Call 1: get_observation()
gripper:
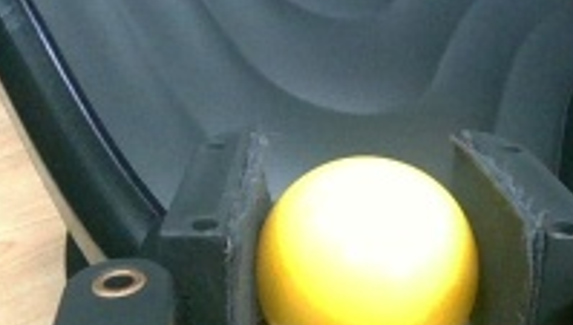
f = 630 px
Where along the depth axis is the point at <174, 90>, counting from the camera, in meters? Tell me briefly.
Somewhere near 0.151 m.
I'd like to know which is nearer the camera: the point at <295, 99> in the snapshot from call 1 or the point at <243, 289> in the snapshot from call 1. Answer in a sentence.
It's the point at <243, 289> in the snapshot from call 1.
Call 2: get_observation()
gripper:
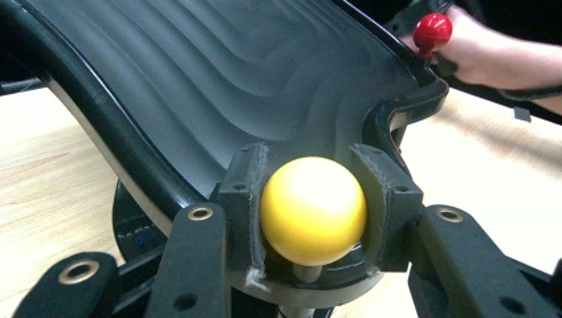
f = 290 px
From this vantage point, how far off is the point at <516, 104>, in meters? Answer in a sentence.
It's roughly 0.495 m from the lens.
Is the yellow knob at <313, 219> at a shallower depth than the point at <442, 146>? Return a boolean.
True
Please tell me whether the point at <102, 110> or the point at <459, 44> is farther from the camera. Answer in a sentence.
The point at <459, 44> is further away.
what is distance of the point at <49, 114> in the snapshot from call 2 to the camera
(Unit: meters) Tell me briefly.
Approximately 0.367 m.
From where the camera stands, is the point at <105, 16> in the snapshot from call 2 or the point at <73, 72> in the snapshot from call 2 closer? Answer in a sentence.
The nearer one is the point at <73, 72> in the snapshot from call 2.
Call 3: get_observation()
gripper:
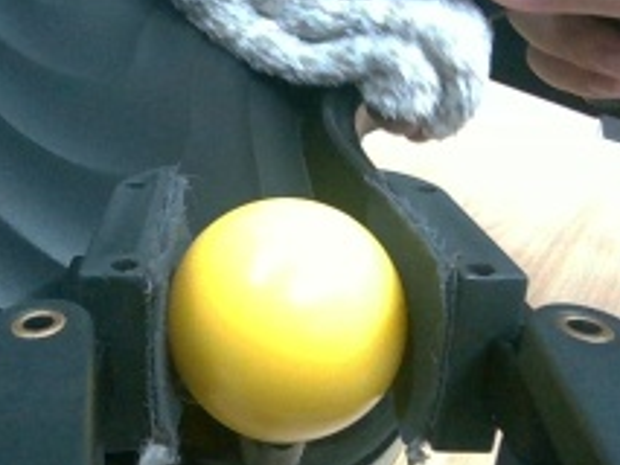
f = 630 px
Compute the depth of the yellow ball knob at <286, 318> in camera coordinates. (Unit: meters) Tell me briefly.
Approximately 0.081 m.
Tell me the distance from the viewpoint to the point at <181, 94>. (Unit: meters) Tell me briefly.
Estimated at 0.169 m.
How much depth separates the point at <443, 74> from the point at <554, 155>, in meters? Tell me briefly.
Roughly 0.277 m farther from the camera.
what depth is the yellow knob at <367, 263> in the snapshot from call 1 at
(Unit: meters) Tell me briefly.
Somewhere near 0.078 m.
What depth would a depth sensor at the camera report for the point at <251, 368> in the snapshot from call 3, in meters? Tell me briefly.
Roughly 0.080 m from the viewpoint.
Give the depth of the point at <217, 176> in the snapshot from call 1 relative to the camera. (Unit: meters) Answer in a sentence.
It's roughly 0.088 m from the lens.
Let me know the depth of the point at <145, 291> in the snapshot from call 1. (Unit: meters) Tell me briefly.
Around 0.070 m.
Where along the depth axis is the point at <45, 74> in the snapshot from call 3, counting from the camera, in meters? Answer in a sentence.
I'd estimate 0.140 m.
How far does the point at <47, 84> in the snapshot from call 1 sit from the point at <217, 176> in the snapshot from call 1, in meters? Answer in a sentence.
I get 0.061 m.
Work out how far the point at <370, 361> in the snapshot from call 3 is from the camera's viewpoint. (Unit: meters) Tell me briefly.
Around 0.085 m.
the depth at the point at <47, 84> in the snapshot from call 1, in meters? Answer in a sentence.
The camera is 0.130 m from the point at <47, 84> in the snapshot from call 1.
